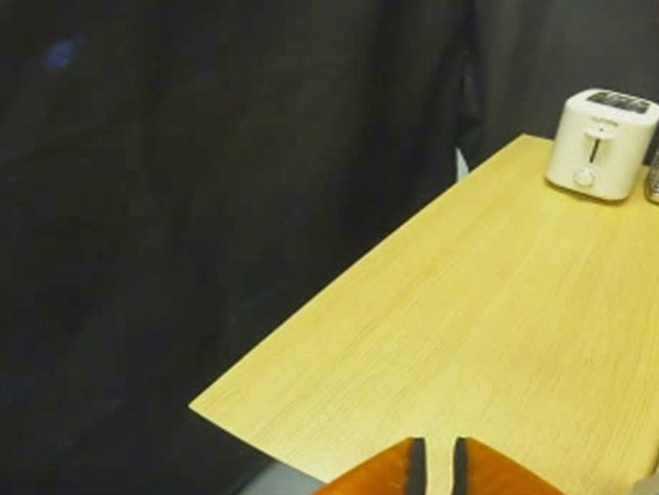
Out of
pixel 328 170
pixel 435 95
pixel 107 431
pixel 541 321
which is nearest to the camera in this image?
pixel 541 321

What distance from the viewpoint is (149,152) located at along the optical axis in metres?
0.408

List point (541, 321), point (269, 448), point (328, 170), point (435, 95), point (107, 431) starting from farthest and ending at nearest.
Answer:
point (435, 95)
point (328, 170)
point (107, 431)
point (541, 321)
point (269, 448)

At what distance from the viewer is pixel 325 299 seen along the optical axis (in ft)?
1.349

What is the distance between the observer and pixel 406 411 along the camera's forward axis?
30.6 cm

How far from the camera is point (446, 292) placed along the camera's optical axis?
1.333ft

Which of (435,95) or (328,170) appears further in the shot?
(435,95)

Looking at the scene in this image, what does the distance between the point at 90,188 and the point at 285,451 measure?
0.300 metres

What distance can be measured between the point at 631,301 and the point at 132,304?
51.3 cm

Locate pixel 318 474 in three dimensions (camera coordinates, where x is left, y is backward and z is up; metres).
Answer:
(0.016, -0.271, -0.169)

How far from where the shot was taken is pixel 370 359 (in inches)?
13.75

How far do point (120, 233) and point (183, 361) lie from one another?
0.205 metres

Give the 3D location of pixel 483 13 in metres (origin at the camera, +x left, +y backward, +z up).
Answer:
(-0.236, -0.664, 0.468)

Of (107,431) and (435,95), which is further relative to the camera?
(435,95)

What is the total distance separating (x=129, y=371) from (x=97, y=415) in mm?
74

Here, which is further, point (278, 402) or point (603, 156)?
point (603, 156)

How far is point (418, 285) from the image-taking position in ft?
1.375

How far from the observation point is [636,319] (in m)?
0.353

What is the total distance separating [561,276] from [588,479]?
0.795ft

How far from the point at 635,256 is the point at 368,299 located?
31.2 cm

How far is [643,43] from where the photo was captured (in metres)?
0.532

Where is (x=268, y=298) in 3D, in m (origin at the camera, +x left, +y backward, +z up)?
(0.084, -0.606, -0.075)

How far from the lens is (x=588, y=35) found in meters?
0.584
